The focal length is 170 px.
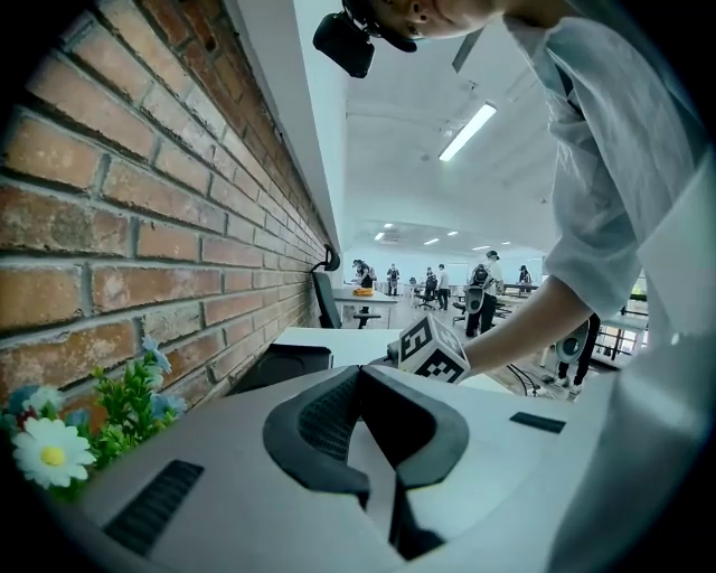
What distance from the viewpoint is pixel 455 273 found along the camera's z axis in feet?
16.178

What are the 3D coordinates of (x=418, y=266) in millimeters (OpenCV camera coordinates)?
(1903, -515, 4978)

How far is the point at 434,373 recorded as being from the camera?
172 mm

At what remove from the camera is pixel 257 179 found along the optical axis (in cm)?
38.9

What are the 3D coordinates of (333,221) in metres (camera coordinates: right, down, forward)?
(-0.193, -0.532, 1.375)

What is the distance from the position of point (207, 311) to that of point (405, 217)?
11.801 feet

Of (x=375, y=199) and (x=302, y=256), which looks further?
(x=375, y=199)

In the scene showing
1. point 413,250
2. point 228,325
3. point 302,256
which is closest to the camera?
point 228,325

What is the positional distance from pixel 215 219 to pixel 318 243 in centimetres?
125.4

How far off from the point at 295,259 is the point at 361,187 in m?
2.937

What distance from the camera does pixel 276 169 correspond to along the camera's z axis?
493 mm

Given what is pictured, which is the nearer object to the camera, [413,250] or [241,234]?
[241,234]

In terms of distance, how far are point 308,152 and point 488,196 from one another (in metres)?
4.583

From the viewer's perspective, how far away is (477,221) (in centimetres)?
336.9

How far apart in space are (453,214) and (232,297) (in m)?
4.171

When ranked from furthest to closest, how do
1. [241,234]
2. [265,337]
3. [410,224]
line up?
[410,224] → [265,337] → [241,234]

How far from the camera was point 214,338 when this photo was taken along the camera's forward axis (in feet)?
0.884

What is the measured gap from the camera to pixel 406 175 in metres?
3.083

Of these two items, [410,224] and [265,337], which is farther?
[410,224]

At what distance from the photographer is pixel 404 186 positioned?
313.6 cm

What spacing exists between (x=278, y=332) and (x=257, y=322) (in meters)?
0.178

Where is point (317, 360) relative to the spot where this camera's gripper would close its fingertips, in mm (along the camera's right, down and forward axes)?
(-87, 102, 207)

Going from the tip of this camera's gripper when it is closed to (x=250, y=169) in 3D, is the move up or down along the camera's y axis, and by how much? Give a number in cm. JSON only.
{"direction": "up", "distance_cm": 34.6}

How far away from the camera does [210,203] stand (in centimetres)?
23.9

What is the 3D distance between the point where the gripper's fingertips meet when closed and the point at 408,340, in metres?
0.130

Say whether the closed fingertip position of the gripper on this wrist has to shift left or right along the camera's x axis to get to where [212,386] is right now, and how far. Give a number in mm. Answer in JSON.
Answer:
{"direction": "left", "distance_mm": 293}

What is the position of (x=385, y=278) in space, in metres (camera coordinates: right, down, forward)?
(0.866, -0.170, 5.050)
